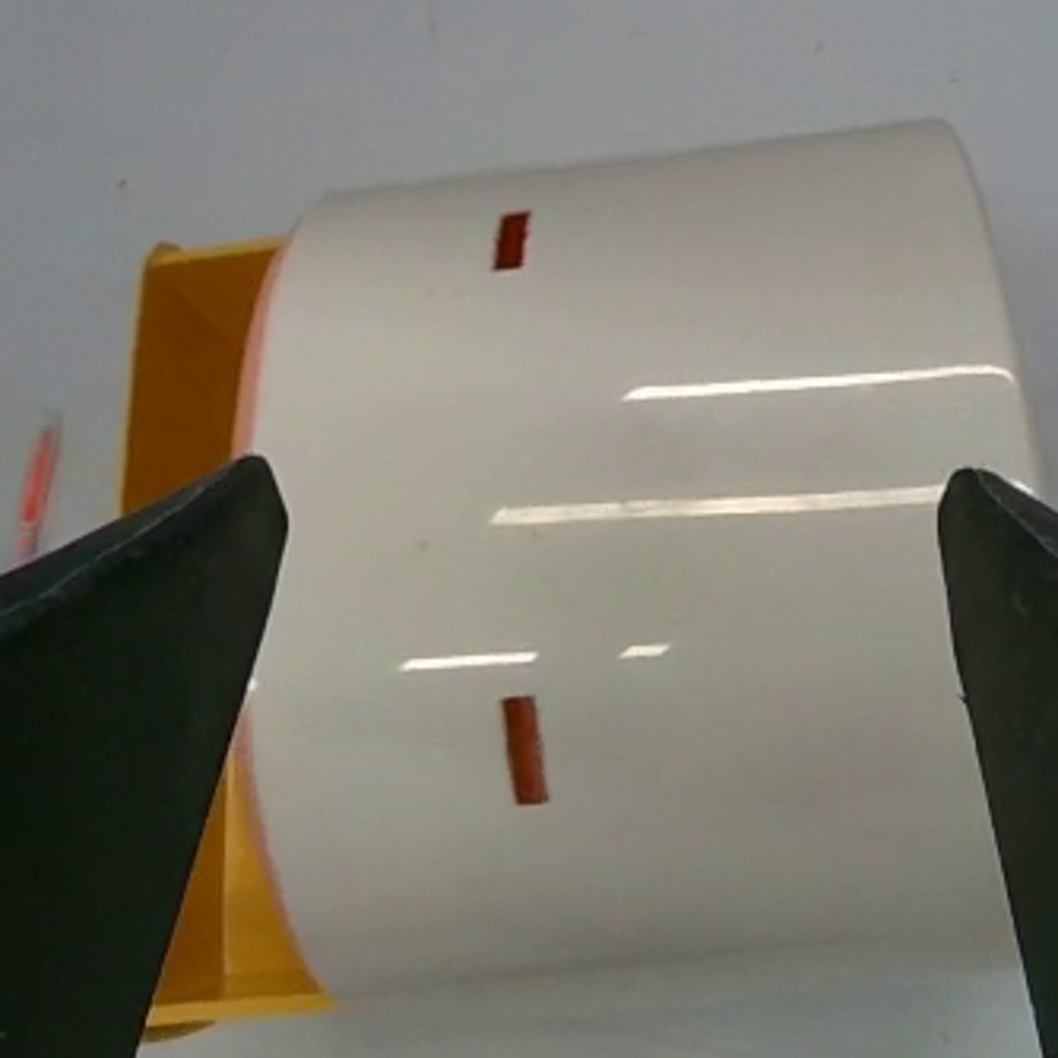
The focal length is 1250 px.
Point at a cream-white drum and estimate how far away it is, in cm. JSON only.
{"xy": [612, 432], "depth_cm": 25.6}
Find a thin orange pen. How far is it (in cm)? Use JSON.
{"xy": [36, 492], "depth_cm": 56.1}
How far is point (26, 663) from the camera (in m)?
0.091
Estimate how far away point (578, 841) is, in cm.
24.9
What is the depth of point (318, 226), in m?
0.307
